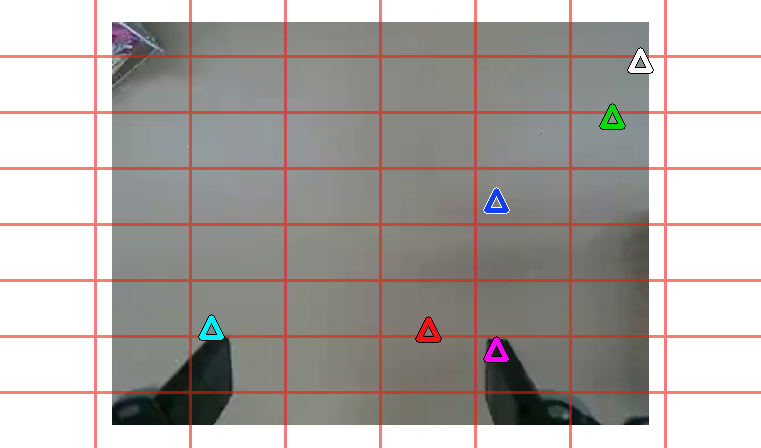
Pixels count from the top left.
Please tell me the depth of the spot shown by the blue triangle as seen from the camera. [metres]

0.634 meters.

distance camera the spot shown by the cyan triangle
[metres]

0.643 meters.

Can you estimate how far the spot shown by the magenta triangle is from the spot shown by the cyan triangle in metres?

0.592 meters.

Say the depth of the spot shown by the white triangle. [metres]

0.614 meters.

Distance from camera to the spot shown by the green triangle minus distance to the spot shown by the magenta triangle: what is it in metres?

0.487 meters.

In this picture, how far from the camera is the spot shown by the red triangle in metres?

0.656 meters.

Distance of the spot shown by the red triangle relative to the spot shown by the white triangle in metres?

0.500 meters.

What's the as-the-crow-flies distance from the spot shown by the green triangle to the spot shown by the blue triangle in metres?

0.210 meters.

